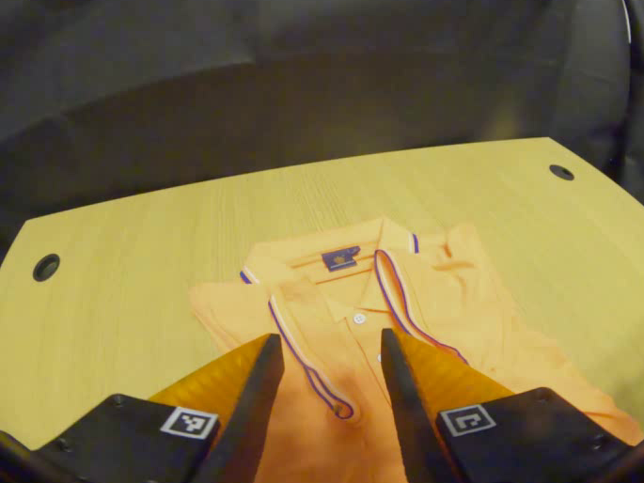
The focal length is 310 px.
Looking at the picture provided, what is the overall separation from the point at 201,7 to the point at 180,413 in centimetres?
47.7

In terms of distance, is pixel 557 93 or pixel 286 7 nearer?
pixel 286 7

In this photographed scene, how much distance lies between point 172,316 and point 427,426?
0.255m

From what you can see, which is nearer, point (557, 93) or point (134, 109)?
point (134, 109)

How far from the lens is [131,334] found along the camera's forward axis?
0.240m

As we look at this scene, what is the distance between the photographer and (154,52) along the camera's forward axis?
298 millimetres

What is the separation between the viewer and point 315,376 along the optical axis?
208mm

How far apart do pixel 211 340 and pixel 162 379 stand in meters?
0.064

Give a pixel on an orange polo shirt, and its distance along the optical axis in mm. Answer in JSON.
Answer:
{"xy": [444, 317], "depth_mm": 236}

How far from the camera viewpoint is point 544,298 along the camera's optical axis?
0.243m

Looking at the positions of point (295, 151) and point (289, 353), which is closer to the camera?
point (289, 353)

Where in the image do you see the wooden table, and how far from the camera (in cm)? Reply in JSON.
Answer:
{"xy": [124, 317], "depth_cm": 25.4}

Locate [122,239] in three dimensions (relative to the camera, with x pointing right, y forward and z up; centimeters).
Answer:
(-26.6, 33.9, -0.4)

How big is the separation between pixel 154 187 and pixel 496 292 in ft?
1.726

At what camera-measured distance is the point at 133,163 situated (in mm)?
422

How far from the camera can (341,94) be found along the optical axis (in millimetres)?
414

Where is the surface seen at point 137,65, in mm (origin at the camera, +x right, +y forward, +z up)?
(-276, 305, 281)

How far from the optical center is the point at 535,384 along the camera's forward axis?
0.585 feet

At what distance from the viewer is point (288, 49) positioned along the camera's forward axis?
345 millimetres
